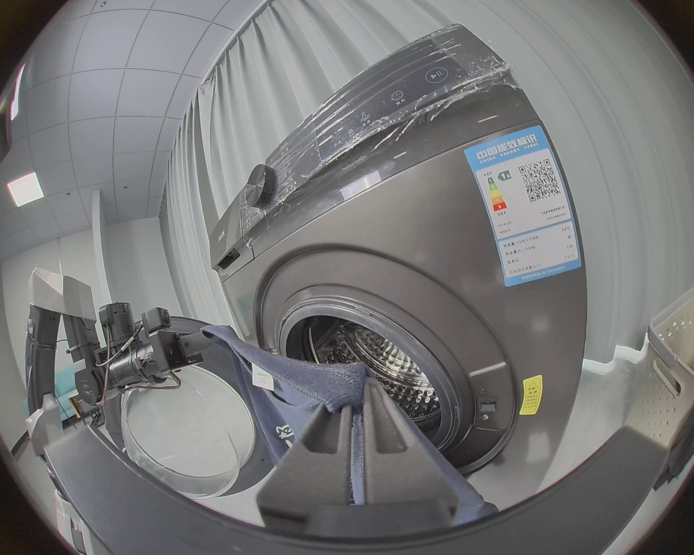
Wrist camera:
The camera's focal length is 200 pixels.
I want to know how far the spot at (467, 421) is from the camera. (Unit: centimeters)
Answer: 17.9
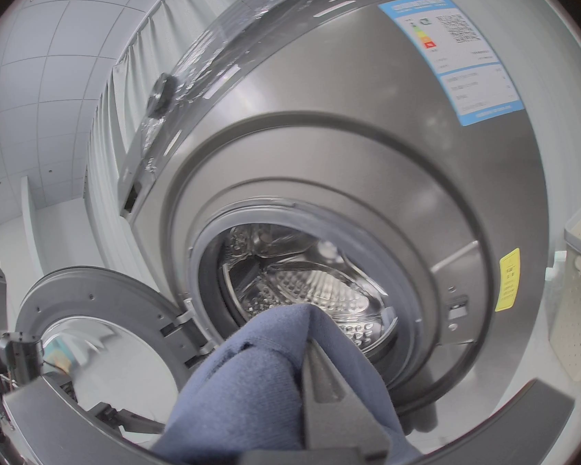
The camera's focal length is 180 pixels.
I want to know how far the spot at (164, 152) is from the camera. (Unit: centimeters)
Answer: 18.5
